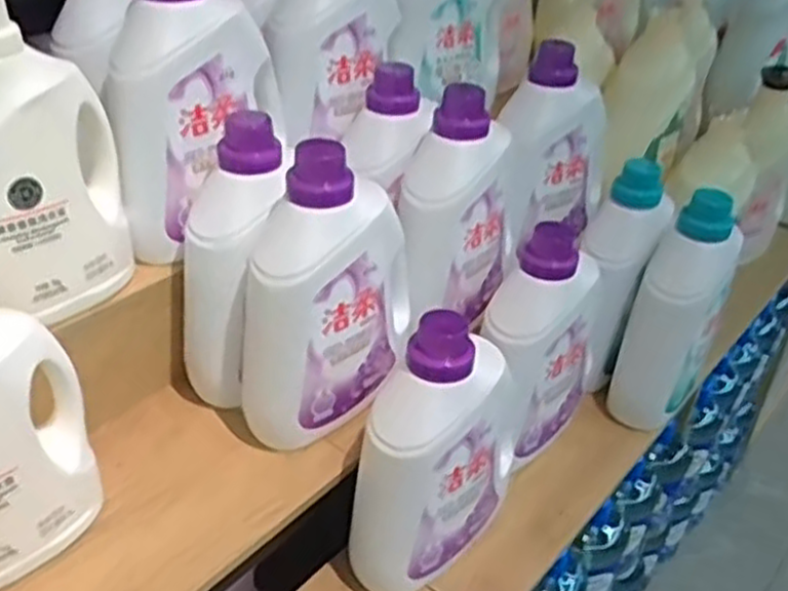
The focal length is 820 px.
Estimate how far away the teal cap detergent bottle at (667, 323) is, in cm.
114.3
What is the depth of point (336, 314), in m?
0.84
